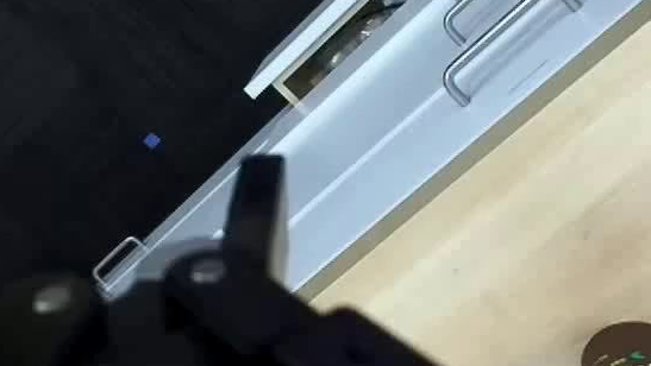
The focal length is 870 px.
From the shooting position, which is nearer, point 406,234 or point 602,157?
point 602,157

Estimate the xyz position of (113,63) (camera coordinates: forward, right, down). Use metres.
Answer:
(1.454, -0.352, -0.200)

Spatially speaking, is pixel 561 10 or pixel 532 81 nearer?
pixel 532 81

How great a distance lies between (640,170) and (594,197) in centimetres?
3.0

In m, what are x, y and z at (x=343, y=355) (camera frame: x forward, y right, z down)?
(0.093, 0.002, 0.018)

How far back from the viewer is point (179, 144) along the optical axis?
1.505 m

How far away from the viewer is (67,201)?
5.190ft

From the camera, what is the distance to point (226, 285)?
114 millimetres

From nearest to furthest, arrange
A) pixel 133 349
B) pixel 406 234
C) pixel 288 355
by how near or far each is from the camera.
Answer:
pixel 288 355, pixel 133 349, pixel 406 234

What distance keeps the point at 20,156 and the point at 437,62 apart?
1.023 m

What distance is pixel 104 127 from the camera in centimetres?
150.8

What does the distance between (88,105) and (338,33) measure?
1.739 ft

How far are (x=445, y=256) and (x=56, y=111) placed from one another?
1122 millimetres

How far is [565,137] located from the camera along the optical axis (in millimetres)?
489

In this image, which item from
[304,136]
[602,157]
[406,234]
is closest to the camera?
[602,157]

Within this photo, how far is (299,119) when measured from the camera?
1.092m

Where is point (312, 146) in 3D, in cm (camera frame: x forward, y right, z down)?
(93.2, -1.4, -3.9)

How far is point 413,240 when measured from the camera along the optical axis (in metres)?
0.529

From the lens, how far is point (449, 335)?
55.6cm

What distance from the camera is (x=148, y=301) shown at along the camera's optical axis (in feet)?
0.385

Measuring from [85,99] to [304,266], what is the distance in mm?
977

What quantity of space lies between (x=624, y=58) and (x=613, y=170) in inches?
2.64
